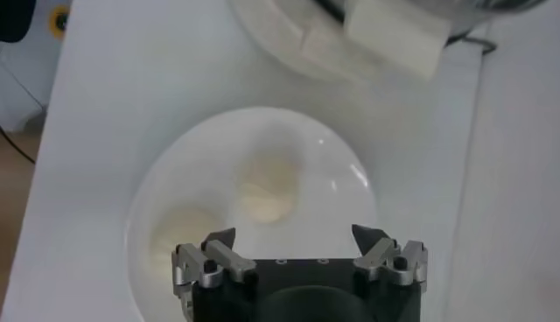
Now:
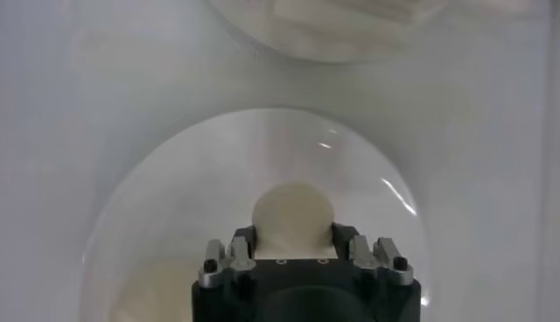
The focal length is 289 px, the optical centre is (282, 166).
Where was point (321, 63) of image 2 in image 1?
[316, 80]
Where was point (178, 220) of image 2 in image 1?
[201, 182]
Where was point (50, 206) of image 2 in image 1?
[105, 159]
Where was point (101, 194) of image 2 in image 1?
[145, 156]
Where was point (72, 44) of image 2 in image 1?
[136, 40]
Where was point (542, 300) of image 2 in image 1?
[451, 273]
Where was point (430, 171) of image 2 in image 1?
[384, 169]
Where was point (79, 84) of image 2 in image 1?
[137, 70]
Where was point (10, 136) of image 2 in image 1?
[82, 103]
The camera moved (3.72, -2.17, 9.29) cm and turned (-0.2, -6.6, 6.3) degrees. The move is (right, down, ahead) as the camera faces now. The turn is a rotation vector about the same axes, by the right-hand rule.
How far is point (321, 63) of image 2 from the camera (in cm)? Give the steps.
Match in image 1: (316, 80)
Lens distortion: small
With the camera's turn undone = (316, 80) rotated by (0.2, 6.6, -6.3) degrees = (340, 72)
Shift in x = 340 − 321 = 19 px
Pixels from centre = 340 − 282 = 58 px
Depth = (focal length × move right − pixels from centre × move ahead) ÷ shift = (289 × 3.72 − 58 × 9.29) ÷ 19 = (1075.08 − 538.82) ÷ 19 = 536.26 ÷ 19 = 28.2 cm
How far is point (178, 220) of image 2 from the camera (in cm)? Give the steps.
Match in image 1: (201, 182)
Lens distortion: small
With the camera's turn undone = (201, 182) rotated by (0.2, 6.6, -6.3) degrees = (238, 187)
Shift in x = 238 − 178 = 60 px
Pixels from centre = 238 − 282 = -44 px
Depth = (focal length × move right − pixels from centre × move ahead) ÷ shift = (289 × 3.72 − (-44) × 9.29) ÷ 60 = (1075.08 − (-408.76)) ÷ 60 = 1483.84 ÷ 60 = 24.7 cm
